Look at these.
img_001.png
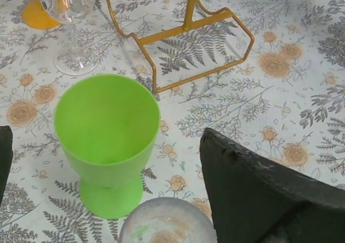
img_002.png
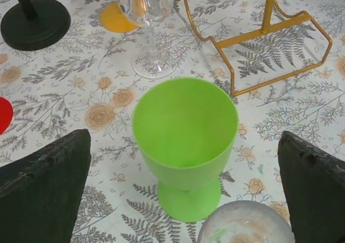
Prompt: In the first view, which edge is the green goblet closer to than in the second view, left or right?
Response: Left.

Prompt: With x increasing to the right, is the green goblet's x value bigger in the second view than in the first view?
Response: Yes.

